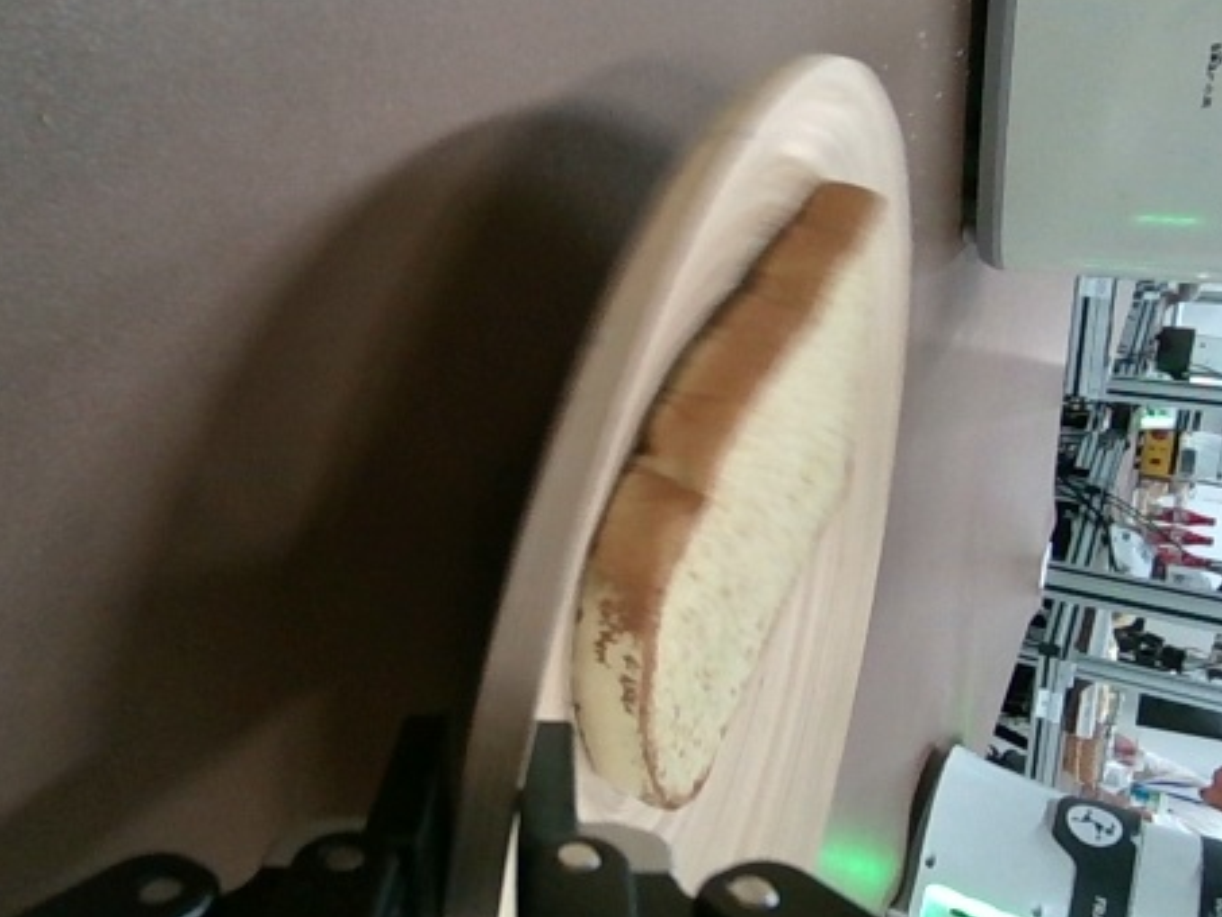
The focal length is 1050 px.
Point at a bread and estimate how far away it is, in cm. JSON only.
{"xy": [745, 497], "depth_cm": 21.5}
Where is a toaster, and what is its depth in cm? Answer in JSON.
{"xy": [1164, 36], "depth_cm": 53.7}
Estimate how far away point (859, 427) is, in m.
0.32
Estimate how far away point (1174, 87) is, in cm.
54.4
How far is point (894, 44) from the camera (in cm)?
46.3
